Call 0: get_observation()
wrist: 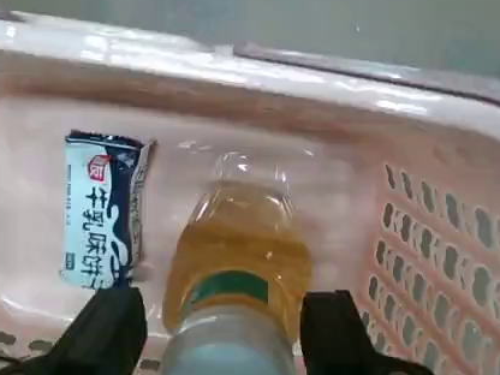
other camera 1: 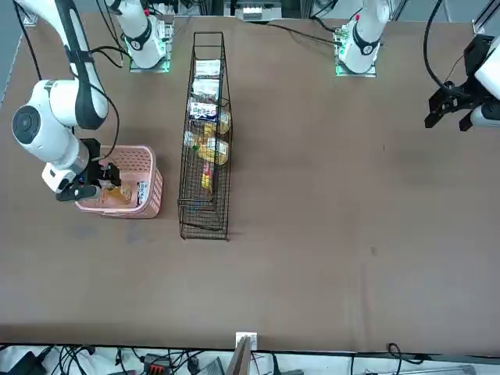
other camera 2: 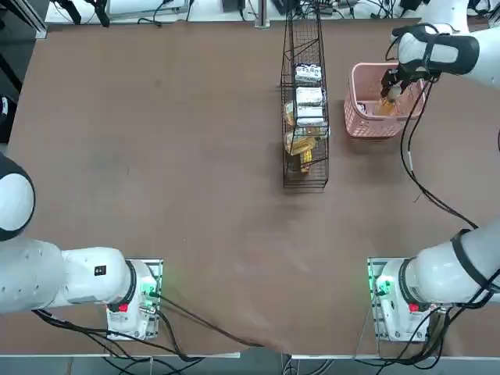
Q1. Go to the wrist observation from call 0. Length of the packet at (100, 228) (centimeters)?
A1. About 8.9 centimetres.

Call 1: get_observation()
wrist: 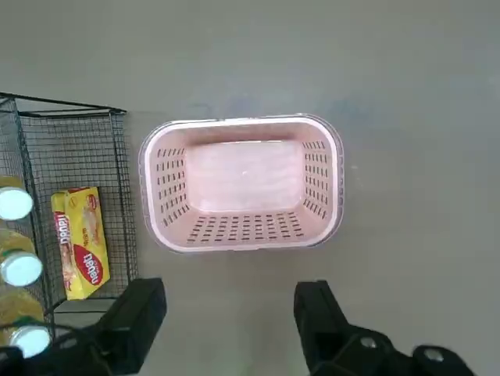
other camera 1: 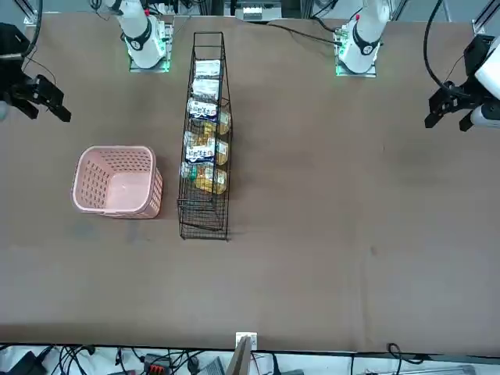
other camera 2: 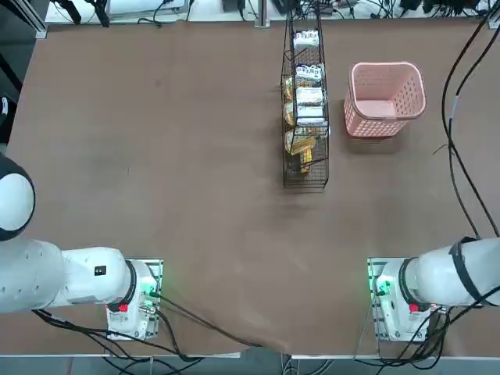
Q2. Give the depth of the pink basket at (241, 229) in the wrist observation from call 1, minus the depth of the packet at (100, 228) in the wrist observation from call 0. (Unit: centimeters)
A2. 27.5 centimetres.

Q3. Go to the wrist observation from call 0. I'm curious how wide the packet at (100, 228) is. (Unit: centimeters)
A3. About 4.0 centimetres.

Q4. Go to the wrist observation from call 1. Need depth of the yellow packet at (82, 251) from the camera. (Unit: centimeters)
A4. About 56.3 centimetres.

